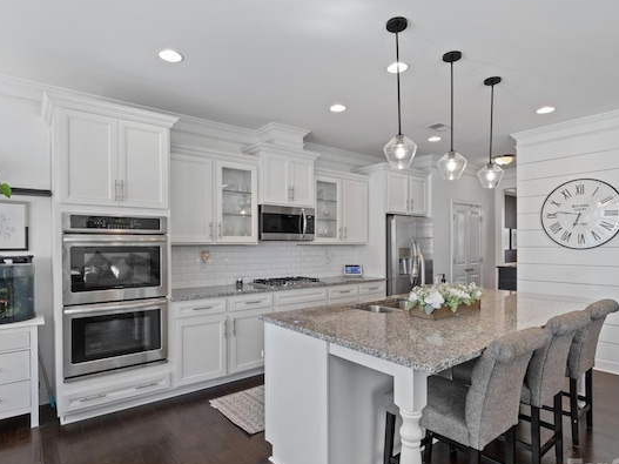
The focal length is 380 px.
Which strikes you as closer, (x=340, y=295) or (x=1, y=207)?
(x=1, y=207)

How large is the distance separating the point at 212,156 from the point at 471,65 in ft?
8.17

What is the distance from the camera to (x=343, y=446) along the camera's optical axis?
6.54ft

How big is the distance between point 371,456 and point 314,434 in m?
0.41

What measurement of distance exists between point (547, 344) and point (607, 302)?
907mm

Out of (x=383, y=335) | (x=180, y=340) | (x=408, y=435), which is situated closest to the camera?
(x=408, y=435)

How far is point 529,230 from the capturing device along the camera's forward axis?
14.8 ft

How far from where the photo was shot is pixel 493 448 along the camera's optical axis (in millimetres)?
2456

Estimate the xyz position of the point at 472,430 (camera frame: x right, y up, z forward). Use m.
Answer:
(0.74, -0.90, 1.67)

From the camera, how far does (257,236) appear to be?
418 centimetres

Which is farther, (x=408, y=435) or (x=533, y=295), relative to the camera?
(x=533, y=295)

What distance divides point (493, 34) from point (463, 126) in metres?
1.90

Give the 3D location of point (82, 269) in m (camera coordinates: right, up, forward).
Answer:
(-1.75, -0.29, 2.92)

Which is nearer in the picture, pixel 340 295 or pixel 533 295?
pixel 533 295

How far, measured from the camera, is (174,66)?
290 cm

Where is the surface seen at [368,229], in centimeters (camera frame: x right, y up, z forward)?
(83, 3, 533)

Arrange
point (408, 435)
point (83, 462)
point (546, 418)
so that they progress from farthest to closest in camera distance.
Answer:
point (546, 418) > point (83, 462) > point (408, 435)

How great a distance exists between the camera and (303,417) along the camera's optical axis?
2079mm

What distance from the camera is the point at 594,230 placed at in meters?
3.97

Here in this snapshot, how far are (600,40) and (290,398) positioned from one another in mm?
3063

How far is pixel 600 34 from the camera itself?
247 cm

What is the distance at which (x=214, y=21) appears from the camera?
233 cm

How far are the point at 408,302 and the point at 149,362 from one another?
88.3 inches
